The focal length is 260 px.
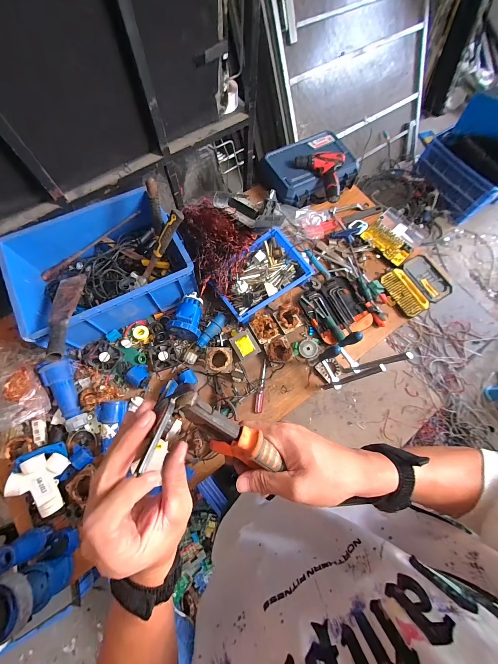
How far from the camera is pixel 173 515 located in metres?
0.20

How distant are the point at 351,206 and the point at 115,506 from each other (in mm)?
1251

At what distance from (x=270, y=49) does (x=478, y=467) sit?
2.00 metres

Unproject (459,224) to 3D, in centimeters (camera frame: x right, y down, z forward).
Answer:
(172.2, -87.7, 212.9)

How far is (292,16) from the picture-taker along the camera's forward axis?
52.36 inches

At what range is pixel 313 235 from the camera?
103.2cm

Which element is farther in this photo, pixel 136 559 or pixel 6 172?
pixel 6 172

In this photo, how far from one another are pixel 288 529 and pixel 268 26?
2.07 m

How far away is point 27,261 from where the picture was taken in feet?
2.73

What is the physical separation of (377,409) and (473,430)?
672mm

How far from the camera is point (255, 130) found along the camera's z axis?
5.737ft

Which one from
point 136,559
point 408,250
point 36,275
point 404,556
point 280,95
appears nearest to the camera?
point 136,559

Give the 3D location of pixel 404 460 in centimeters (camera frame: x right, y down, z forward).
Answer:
(15.5, 12.7, 25.9)

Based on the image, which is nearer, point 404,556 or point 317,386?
point 404,556

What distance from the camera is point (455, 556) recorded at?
0.26 meters

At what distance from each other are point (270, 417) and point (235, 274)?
0.48m

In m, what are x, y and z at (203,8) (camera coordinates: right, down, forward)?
(-0.119, -0.849, 0.683)

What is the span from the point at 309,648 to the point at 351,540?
106 millimetres

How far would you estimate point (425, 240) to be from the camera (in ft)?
7.12

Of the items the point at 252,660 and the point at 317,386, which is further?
the point at 317,386

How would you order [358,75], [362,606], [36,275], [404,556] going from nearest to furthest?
[362,606]
[404,556]
[36,275]
[358,75]

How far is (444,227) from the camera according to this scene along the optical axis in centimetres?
220.7

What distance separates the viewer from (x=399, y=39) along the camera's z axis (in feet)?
5.92
